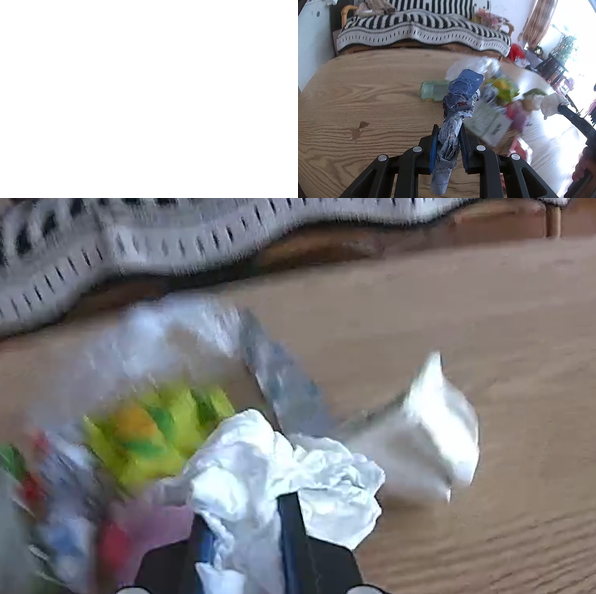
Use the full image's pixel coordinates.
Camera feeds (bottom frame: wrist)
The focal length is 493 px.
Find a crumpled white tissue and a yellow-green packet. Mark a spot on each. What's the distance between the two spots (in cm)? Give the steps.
Crumpled white tissue: pixel (286, 474), depth ~ 12.4 cm
Yellow-green packet: pixel (158, 434), depth ~ 23.4 cm
Offset across the image ~ 5.3 cm
Depth offset = 23.4 - 12.4 = 11.0 cm
Straight-line distance = sqrt(offset across the image**2 + depth offset**2) = sqrt(5.3**2 + 11.0**2) = 12.2 cm
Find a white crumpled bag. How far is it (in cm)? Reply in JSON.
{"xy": [429, 443], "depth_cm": 18.0}
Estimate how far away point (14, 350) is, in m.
0.470
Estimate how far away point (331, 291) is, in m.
0.406
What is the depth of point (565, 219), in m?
1.444
